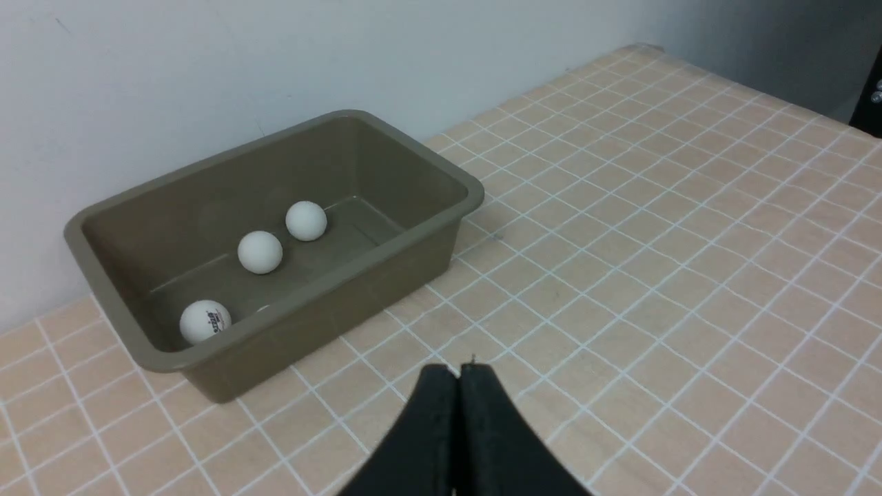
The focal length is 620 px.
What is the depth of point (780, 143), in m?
0.78
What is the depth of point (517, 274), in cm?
60.8
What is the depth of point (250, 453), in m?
0.46
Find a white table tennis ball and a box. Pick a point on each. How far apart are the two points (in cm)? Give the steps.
White table tennis ball: at (258, 245), depth: about 59.1 cm
Box: at (154, 238), depth: about 57.7 cm
Difference in the image plane: about 9.1 cm
Depth difference = 59.1 - 57.7 = 1.4 cm
Distance = sqrt(difference in the image plane^2 + depth difference^2) = sqrt(9.1^2 + 1.4^2) = 9.2 cm
